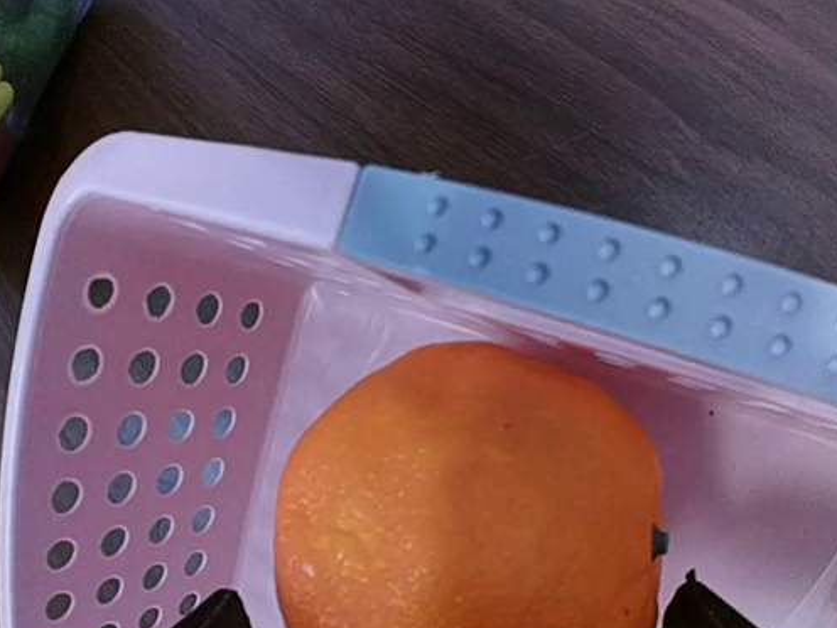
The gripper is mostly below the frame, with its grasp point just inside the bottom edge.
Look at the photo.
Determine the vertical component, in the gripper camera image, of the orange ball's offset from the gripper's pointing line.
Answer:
Moving 35 mm up aligns it.
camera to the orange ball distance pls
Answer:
It's 68 mm away.
